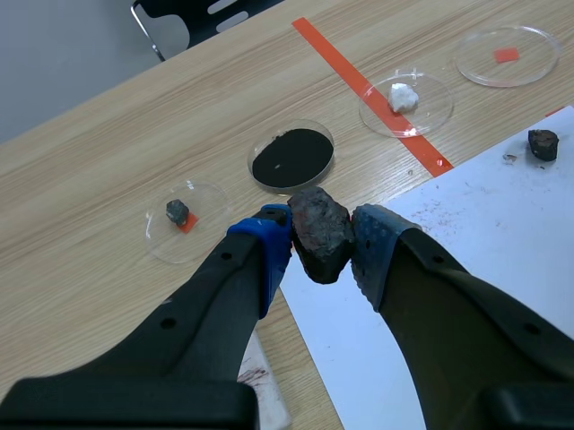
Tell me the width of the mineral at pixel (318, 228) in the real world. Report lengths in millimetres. About 21 millimetres.
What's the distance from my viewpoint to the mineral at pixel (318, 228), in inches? About 4.5 inches.
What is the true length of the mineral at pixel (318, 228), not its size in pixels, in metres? About 0.034 metres.
